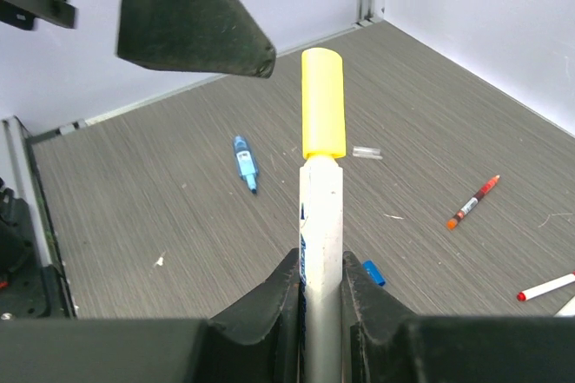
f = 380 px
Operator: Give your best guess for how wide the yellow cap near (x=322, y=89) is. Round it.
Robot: 1 centimetre
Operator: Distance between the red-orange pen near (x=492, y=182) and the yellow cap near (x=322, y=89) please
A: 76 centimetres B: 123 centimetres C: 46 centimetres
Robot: C
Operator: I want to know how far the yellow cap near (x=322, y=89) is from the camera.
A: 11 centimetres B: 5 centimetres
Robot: A
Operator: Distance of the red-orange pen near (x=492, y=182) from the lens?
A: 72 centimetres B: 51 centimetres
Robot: B
